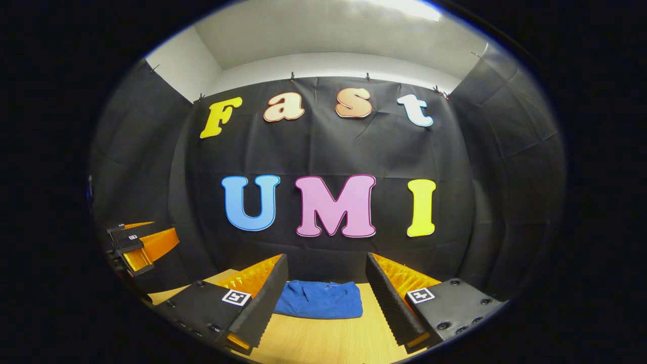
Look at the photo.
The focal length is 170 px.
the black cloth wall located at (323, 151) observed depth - 72.7cm
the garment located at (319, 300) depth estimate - 51.9cm
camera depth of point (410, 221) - 66.5cm
